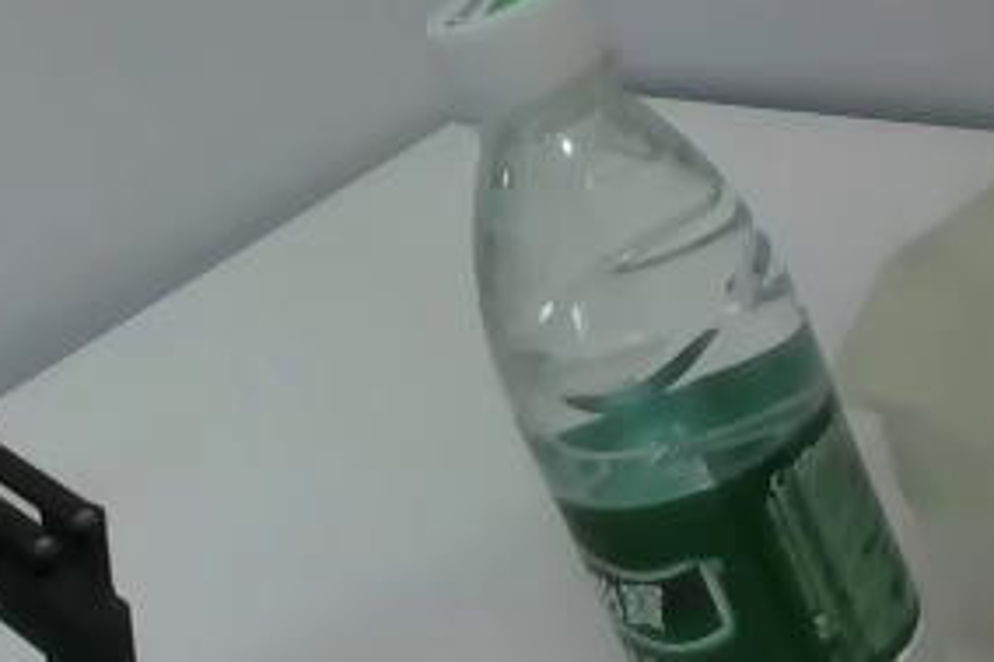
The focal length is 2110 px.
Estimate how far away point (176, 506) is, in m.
0.724
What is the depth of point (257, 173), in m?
0.968
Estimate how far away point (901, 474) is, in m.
0.434
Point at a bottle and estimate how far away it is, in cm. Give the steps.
Pixel: (705, 453)
Edges: (533, 455), (818, 337)
Apparent size = sqrt((818 - 533)**2 + (455 - 337)**2) = 308 px
Actual size ~ 5.9 cm
Depth = focal length * actual size / apparent size = 2110 * 5.9 / 308 = 40.4 cm
